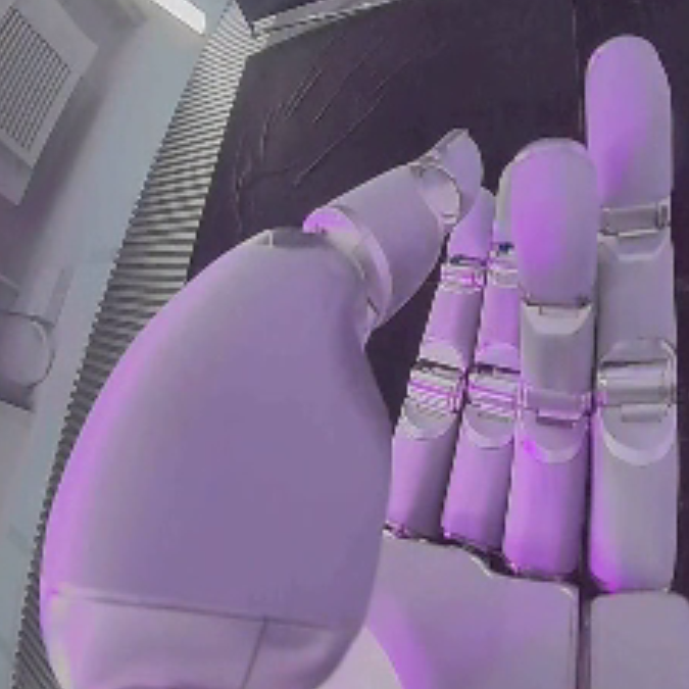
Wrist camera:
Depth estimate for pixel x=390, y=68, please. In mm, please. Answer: 1085 millimetres
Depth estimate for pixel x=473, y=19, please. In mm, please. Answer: 1025 millimetres
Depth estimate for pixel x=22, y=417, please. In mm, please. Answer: 1375 millimetres
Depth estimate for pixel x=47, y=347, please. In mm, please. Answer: 1420 millimetres
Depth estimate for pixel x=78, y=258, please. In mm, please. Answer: 1488 millimetres
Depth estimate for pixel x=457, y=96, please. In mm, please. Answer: 966 millimetres
